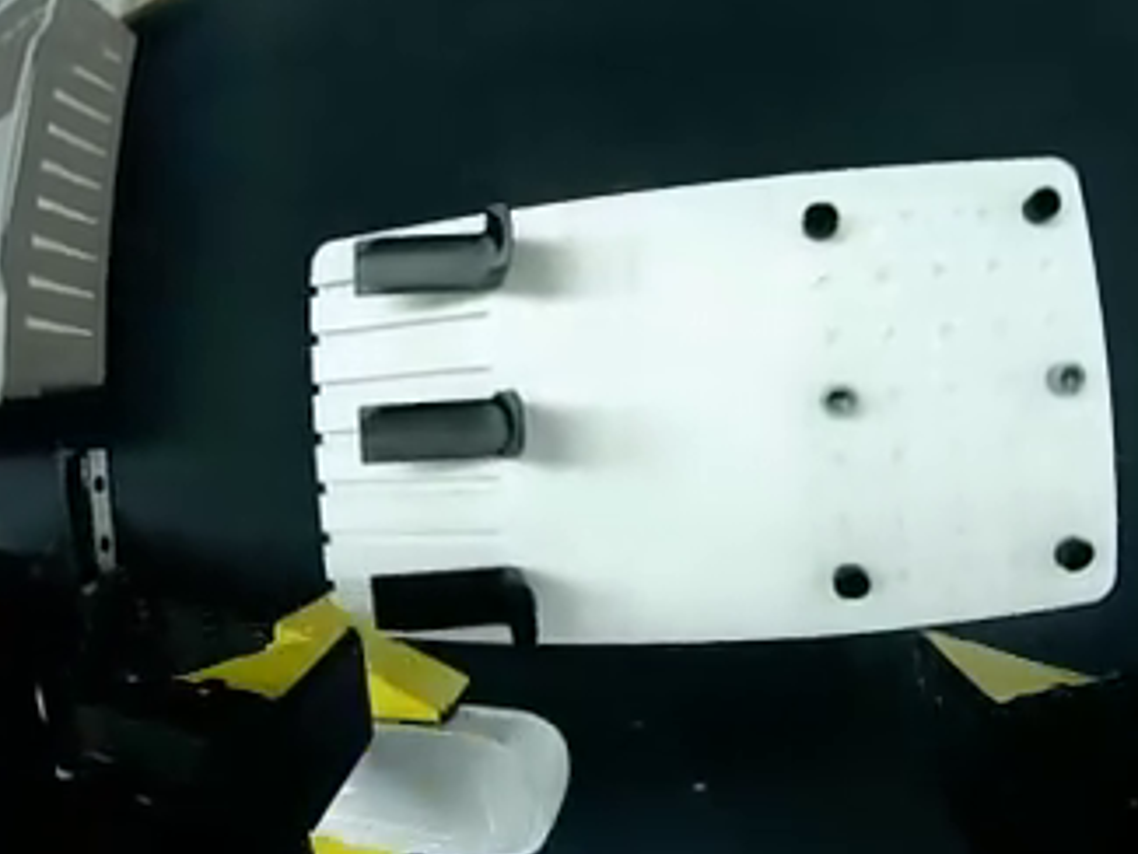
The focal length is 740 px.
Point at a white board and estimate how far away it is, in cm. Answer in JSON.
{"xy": [688, 498], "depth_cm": 24.7}
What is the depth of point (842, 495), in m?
0.237
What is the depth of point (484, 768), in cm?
11.6
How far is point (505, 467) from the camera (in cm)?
26.0
